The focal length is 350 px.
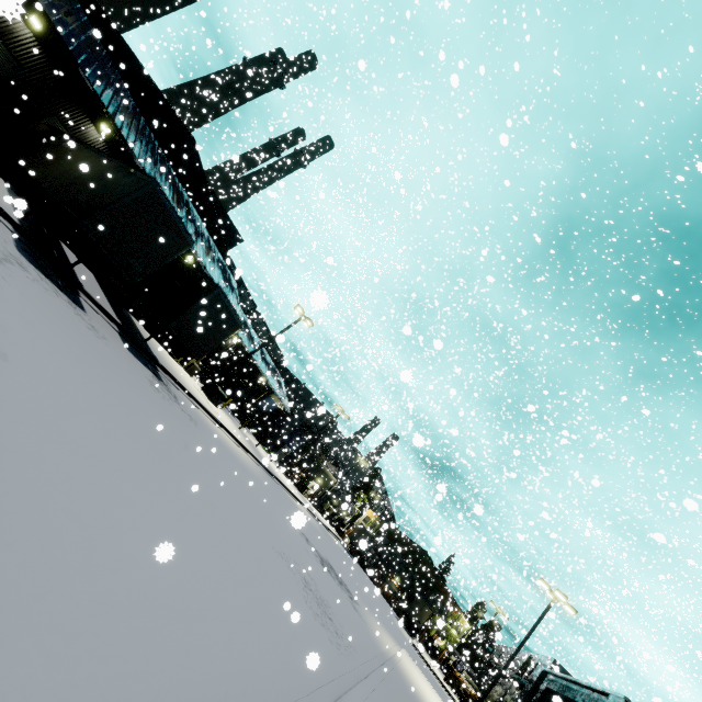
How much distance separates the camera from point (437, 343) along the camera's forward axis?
473 cm

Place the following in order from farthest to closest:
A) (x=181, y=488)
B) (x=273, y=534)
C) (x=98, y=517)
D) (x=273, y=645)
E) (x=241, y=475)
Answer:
(x=241, y=475) > (x=273, y=534) > (x=181, y=488) > (x=273, y=645) > (x=98, y=517)

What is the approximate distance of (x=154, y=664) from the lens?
3.94 meters

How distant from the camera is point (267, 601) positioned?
27.9ft

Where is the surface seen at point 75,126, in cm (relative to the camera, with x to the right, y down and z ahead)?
(-1664, -1353, 2117)

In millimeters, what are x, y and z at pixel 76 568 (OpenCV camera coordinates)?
(-3067, 2430, 3918)

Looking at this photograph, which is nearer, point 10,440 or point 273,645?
point 10,440

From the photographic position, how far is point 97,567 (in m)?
4.22

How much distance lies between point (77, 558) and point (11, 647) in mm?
1372

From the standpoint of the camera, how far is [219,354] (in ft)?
148

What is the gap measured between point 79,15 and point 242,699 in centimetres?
2869

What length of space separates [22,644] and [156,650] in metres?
1.74

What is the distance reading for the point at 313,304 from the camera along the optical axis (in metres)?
2.60

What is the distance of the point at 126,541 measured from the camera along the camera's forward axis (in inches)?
202

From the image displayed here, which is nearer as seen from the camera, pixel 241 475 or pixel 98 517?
pixel 98 517

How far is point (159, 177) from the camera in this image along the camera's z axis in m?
21.8

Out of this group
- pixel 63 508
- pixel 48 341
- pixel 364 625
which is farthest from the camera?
pixel 364 625

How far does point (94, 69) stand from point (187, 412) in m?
17.8

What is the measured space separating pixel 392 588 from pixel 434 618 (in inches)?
311

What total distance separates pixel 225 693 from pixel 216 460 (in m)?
11.0

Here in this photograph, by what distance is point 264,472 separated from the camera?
93.7 ft

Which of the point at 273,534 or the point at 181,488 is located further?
the point at 273,534

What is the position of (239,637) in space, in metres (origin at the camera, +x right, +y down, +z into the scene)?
(-1.93, 4.98, 6.09)
